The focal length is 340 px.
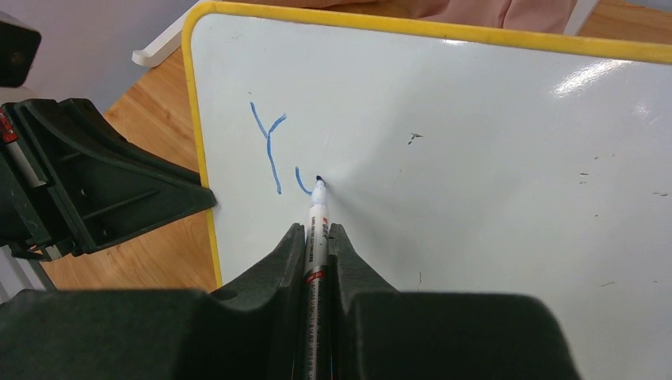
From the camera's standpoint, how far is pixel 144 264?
40.7 centimetres

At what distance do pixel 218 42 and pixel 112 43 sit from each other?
486 mm

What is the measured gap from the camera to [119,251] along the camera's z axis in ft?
1.387

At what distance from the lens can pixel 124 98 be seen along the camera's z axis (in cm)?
54.3

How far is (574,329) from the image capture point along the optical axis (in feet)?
0.567

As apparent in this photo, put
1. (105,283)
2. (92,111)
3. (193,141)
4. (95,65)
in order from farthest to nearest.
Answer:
1. (95,65)
2. (193,141)
3. (105,283)
4. (92,111)

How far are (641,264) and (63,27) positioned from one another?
2.197 feet

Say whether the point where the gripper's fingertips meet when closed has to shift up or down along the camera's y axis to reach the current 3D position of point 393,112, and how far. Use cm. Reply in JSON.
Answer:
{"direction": "up", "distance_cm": 5.5}

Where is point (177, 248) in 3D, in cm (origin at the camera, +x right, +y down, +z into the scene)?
(-18.5, 7.3, 40.5)

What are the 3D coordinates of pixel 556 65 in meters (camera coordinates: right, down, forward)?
(0.083, -0.046, 0.125)

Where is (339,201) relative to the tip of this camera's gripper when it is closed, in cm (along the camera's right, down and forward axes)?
(1.0, -1.2, 4.5)

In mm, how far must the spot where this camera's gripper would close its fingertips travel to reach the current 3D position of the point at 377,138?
56

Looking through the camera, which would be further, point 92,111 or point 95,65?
point 95,65

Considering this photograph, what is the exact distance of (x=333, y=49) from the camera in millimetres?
157

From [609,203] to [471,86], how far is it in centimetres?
7.4

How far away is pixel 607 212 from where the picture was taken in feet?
0.462

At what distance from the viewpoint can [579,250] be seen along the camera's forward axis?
15.3 cm

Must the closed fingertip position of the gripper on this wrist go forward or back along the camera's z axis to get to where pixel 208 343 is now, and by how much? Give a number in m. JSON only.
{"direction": "back", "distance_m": 0.107}

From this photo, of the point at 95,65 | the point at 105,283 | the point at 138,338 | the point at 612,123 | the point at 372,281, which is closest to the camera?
the point at 138,338

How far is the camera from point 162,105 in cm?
51.6

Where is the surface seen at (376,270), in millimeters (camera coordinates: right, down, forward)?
(27, 50, 208)

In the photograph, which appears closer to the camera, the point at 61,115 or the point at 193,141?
the point at 61,115

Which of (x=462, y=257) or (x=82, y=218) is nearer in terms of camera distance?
(x=462, y=257)

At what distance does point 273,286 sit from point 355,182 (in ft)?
0.364

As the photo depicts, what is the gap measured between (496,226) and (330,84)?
0.347ft

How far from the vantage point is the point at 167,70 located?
54.7cm

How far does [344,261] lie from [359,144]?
0.286 ft
